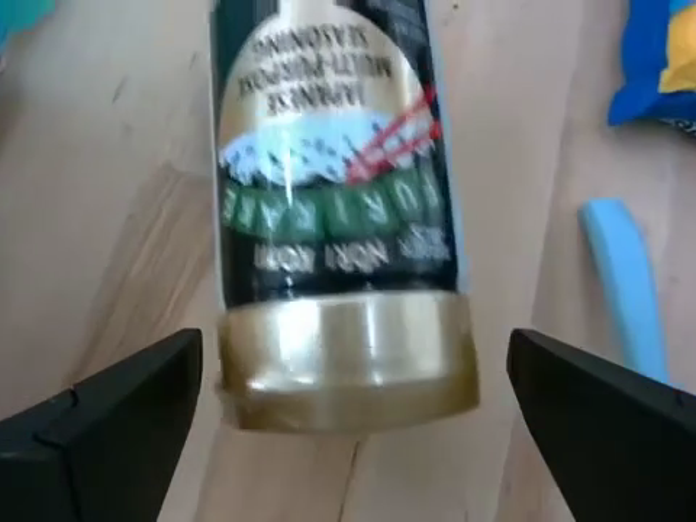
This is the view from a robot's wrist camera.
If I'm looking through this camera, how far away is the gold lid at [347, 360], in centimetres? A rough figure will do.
about 8 cm
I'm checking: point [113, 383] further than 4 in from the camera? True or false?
false
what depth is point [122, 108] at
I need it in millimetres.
about 138 mm
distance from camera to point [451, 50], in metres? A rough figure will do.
about 0.17 m
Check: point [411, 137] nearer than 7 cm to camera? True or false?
false
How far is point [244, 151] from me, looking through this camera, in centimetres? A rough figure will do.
about 9 cm
